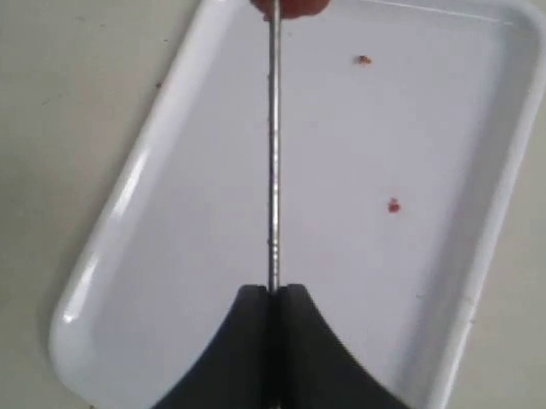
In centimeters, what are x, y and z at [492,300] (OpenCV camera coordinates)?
(9.2, 4.0, 21.4)

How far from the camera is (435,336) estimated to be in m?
0.214

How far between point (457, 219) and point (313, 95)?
9.7 centimetres

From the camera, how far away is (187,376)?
81 millimetres

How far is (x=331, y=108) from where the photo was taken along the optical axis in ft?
0.852

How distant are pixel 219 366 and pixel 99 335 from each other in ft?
0.699

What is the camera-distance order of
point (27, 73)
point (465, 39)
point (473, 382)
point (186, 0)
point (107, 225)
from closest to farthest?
1. point (473, 382)
2. point (465, 39)
3. point (107, 225)
4. point (186, 0)
5. point (27, 73)

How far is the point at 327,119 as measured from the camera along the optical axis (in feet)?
0.849

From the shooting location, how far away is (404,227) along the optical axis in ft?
0.764

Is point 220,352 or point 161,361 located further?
point 161,361

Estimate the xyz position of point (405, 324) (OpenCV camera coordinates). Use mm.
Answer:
(58, 52, 223)

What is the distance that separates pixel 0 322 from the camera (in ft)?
0.974

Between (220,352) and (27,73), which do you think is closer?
(220,352)

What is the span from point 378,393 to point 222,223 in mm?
195

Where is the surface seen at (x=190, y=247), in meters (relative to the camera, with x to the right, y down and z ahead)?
(-0.044, 0.023, 0.267)

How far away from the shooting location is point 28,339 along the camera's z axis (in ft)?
0.942

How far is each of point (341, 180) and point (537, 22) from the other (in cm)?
11.4

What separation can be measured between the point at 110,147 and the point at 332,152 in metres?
0.139

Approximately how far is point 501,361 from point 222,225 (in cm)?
14.2

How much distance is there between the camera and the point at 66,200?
0.303m

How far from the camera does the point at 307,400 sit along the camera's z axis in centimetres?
7.3

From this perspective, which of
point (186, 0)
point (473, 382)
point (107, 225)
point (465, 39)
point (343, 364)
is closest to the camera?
point (343, 364)
